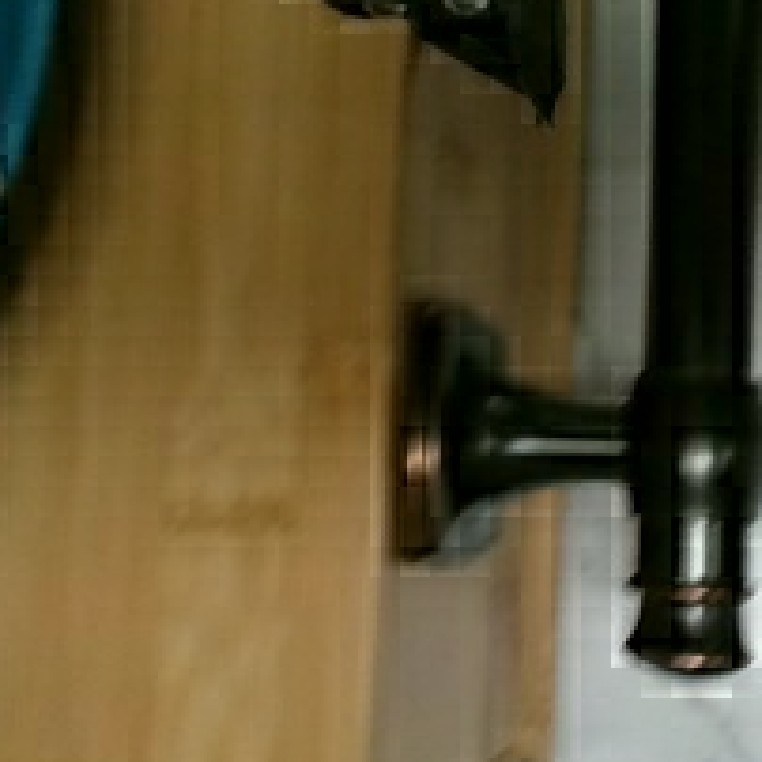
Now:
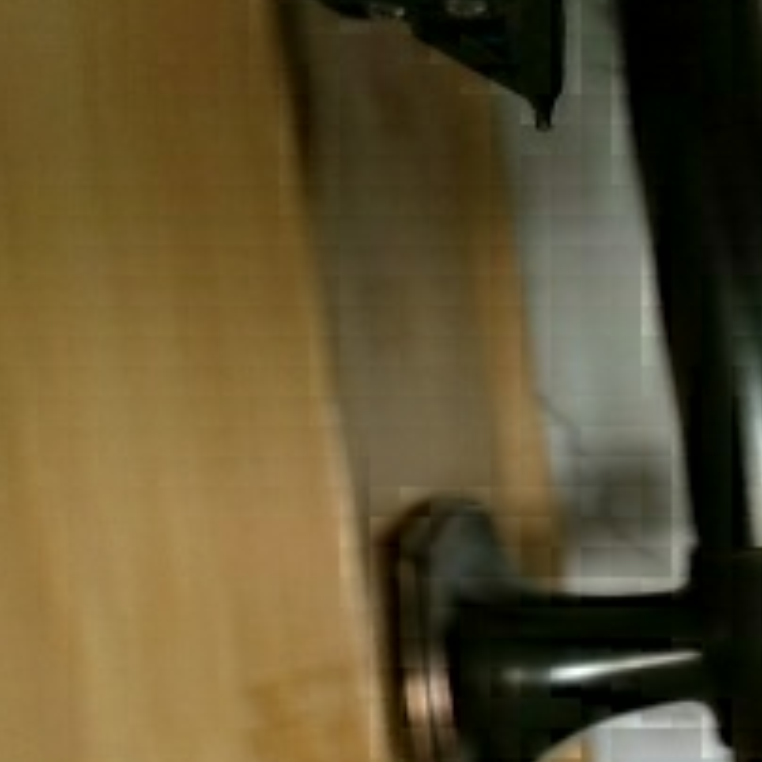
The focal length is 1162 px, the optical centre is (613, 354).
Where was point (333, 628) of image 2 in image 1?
[370, 305]
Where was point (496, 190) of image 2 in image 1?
[582, 148]
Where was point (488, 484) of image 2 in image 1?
[517, 340]
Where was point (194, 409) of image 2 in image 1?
[318, 153]
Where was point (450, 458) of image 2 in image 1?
[489, 297]
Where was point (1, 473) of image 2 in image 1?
[193, 172]
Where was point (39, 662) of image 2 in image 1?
[185, 294]
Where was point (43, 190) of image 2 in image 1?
[262, 4]
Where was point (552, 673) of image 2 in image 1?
[517, 430]
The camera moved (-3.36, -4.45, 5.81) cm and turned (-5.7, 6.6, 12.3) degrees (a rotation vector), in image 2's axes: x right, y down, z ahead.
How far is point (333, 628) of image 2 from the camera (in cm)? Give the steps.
Same point in image 1: (370, 305)
Lens distortion: small
With the camera's turn undone = (370, 305) rotated by (5.7, -6.6, -12.3) degrees = (207, 256)
Disparity in y = 256 - 628 = -372 px
Pixels from centre = 256 - 354 = -98 px
Depth = (focal length * move down - pixels from centre * move ahead) / disparity = (1162 * (-4.45) - (-98) * 5.81) / (-372) = (-5170.9 - (-569.38)) / (-372) = -4601.52 / (-372) = 12.4 cm
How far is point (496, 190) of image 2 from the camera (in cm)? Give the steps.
Same point in image 1: (582, 148)
Lens distortion: small
With the camera's turn undone = (582, 148) rotated by (5.7, -6.6, -12.3) degrees = (388, 50)
Disparity in y = 50 - 190 = -140 px
Pixels from centre = 50 - 354 = -304 px
Depth = (focal length * move down - pixels from centre * move ahead) / disparity = (1162 * (-4.45) - (-304) * 5.81) / (-140) = (-5170.9 - (-1766.24)) / (-140) = -3404.66 / (-140) = 24.3 cm
